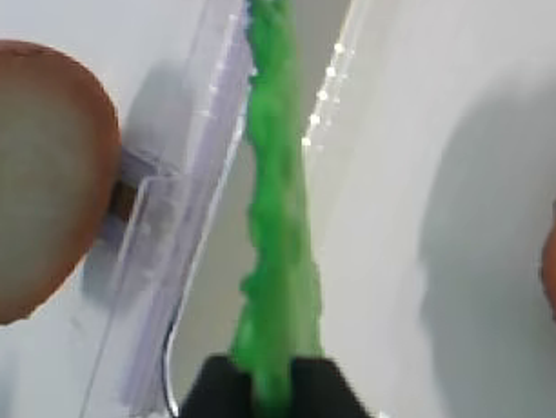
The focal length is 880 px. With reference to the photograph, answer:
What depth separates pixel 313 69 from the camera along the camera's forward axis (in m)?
0.265

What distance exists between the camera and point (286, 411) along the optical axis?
107 millimetres

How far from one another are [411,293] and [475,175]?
3.9 cm

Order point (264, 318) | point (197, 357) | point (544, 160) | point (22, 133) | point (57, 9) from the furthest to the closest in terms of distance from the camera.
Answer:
point (57, 9) → point (197, 357) → point (22, 133) → point (544, 160) → point (264, 318)

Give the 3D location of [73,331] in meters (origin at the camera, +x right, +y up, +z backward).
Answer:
(-0.076, -0.046, -0.328)

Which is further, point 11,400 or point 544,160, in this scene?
point 11,400

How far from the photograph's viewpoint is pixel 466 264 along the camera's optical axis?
0.813 feet

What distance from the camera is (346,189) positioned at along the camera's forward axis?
267 mm

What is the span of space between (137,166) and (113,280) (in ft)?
0.141

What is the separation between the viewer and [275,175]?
0.402 feet

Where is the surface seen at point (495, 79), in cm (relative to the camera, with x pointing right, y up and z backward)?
(5.9, 3.5, -24.3)

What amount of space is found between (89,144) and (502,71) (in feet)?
0.410

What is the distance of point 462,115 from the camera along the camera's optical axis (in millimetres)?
248

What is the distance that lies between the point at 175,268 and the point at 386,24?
100mm

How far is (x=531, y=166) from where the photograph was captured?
238 mm

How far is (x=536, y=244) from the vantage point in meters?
0.238

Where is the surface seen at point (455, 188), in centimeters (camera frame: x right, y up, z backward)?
(5.0, 0.6, -24.9)

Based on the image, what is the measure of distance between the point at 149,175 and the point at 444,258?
10.6cm

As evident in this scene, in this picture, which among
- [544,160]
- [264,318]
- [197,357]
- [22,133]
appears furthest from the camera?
[197,357]

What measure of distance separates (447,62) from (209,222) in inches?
3.21

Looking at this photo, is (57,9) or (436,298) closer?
(436,298)

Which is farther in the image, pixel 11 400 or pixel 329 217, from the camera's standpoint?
pixel 11 400

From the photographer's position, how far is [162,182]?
0.294m
